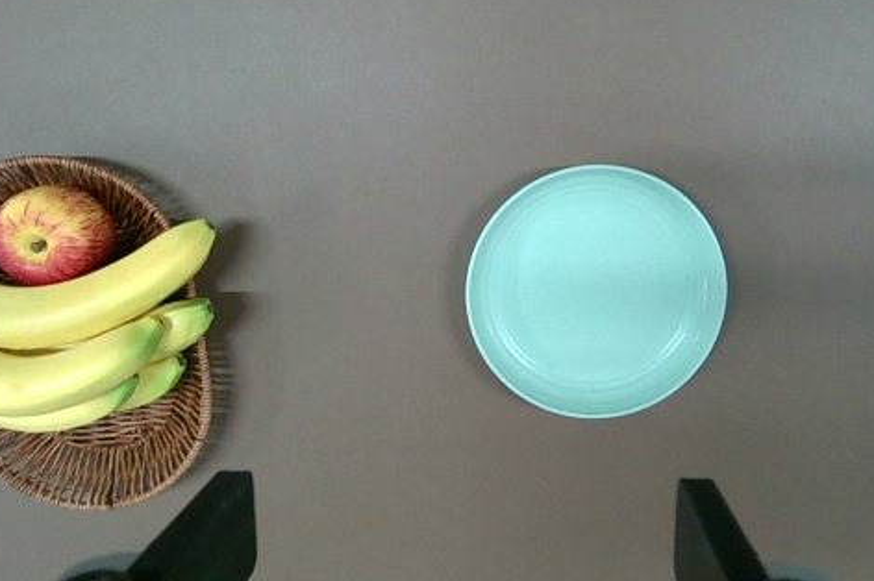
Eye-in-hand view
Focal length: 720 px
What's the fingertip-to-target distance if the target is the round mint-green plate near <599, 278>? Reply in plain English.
I estimate 40.8 cm.
